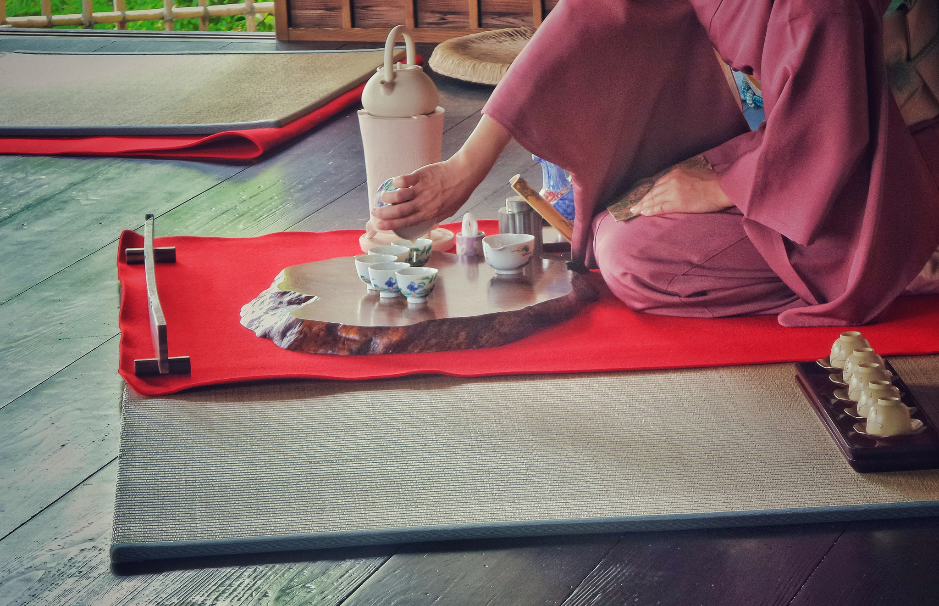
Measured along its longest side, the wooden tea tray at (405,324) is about 0.50 m.
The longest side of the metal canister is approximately 0.10 m.
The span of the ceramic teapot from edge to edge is 0.14 m.
